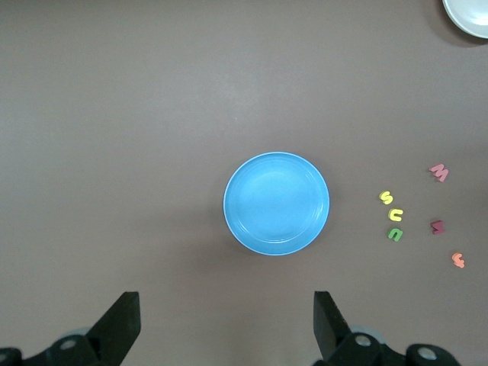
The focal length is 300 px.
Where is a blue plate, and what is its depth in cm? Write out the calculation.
Pixel: (277, 194)
Endpoints: (239, 240), (313, 166)
Apparent span = √((313 − 239)² + (240 − 166)²) = 105 px
Actual span ≈ 19.6 cm
Distance = focal length × actual span ÷ apparent span = 300 × 19.6 ÷ 105 = 56.0 cm
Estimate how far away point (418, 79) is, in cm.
54.5
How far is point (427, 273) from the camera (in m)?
0.603
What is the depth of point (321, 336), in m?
0.135
